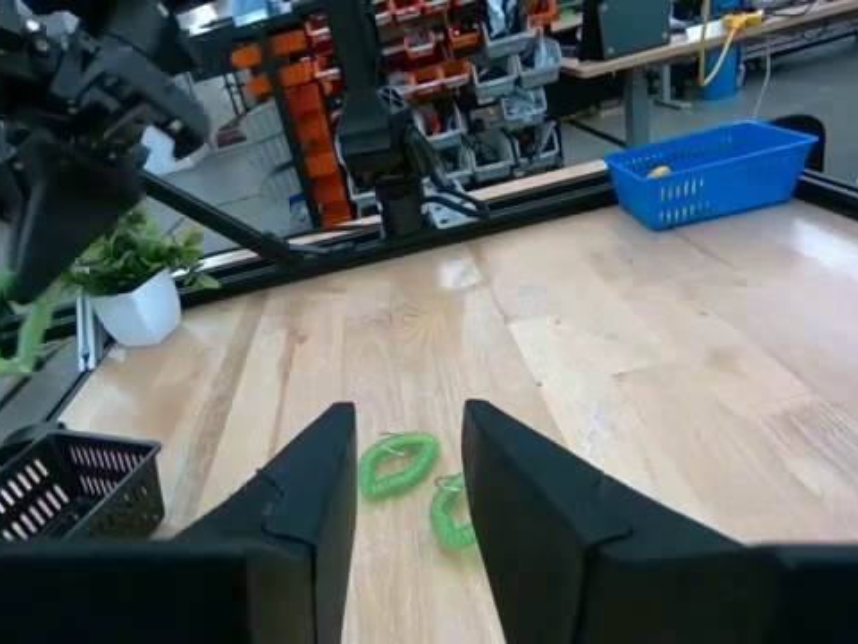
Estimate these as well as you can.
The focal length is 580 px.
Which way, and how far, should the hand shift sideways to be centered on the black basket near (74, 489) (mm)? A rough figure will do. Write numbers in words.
Two hundred five millimetres to the left
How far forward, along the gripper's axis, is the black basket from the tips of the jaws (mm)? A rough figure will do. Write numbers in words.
Two hundred forty-two millimetres
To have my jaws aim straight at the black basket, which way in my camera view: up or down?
Down
